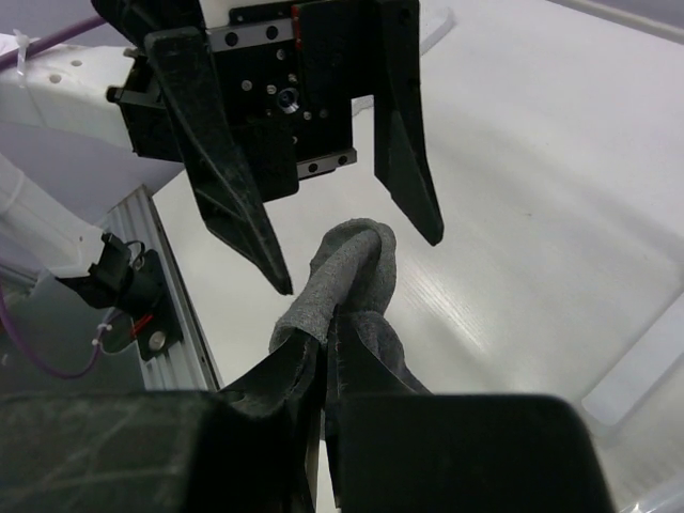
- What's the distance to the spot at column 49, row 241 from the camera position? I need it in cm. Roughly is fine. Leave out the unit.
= 49
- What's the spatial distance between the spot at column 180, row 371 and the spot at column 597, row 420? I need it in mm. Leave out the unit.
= 489
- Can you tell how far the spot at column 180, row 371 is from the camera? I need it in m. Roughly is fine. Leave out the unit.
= 0.57
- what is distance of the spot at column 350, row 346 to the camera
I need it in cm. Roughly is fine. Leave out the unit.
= 10
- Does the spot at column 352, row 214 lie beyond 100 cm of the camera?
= nope
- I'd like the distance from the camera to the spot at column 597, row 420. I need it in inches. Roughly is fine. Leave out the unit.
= 14
